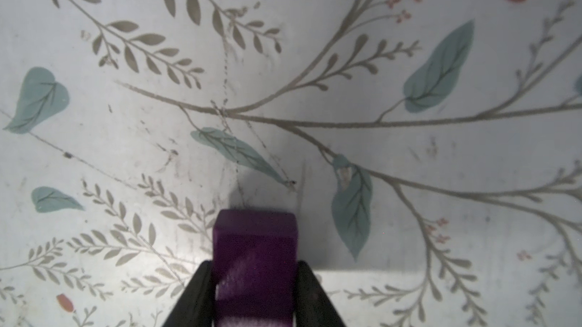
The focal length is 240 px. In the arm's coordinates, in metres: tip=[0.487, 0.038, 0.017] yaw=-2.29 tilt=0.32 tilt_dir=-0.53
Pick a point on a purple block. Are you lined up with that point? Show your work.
Purple block: at (256, 236)
Spot straight below the gripper: (257, 275)
Offset right in the picture ≈ 0.000 m
Offset up in the picture ≈ 0.021 m
Picture right, in the arm's axes = (cos(yaw), sin(yaw)) = (cos(-2.29), sin(-2.29)) = (-0.659, -0.752)
Picture up, in the arm's axes = (-sin(yaw), cos(yaw)) = (0.752, -0.659)
Move = offset right · picture right + offset up · picture up = 0.000 · (-0.659, -0.752) + 0.021 · (0.752, -0.659) = (0.016, -0.014) m
Target = tip + move = (0.487, 0.038) + (0.016, -0.014) = (0.503, 0.024) m
Length of the move = √(0.016² + (-0.014)²) = 0.021 m
Lined up (within 0.02 m)? 0.021 ≥ 0.02, so no
